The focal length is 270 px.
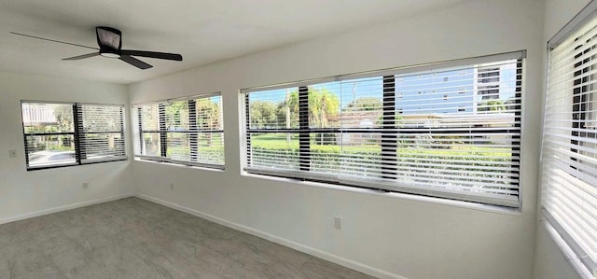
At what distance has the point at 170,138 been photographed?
4.86 meters

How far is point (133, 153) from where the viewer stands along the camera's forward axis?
18.4 ft

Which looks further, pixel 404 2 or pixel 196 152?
pixel 196 152

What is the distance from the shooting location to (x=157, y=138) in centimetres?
513

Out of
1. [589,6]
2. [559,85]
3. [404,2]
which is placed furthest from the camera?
[404,2]

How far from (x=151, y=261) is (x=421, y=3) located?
360 cm

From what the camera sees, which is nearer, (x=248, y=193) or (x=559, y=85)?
(x=559, y=85)

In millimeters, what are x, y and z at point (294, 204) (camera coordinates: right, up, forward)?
(-50, -779, 3160)

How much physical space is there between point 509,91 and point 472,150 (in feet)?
1.64

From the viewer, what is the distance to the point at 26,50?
302cm

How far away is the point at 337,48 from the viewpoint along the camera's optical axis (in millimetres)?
2713

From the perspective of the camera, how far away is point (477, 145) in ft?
6.88

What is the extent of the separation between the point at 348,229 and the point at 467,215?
3.56 feet

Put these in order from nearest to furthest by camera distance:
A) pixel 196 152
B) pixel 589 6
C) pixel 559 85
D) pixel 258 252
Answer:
pixel 589 6 < pixel 559 85 < pixel 258 252 < pixel 196 152

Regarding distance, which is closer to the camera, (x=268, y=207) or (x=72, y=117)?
(x=268, y=207)

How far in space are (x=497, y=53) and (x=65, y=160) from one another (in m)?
6.49

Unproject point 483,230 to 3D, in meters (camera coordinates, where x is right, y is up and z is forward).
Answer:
(1.43, -0.71, 2.05)

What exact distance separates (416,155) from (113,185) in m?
5.73

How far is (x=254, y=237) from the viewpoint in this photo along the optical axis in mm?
3486

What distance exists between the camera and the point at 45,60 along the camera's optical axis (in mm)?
3439

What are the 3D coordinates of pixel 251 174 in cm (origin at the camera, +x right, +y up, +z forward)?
(-65, -49, 363)

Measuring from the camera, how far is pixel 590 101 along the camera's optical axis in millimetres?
1330

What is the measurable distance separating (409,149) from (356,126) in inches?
22.1
